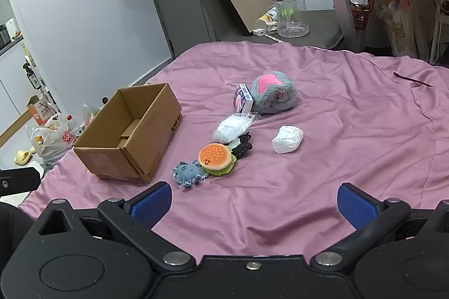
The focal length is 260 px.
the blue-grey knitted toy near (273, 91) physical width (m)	0.09
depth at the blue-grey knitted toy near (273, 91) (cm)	47
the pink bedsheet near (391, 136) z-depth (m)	0.40
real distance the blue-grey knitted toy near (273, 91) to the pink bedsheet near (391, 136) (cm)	23
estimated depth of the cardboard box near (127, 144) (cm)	39
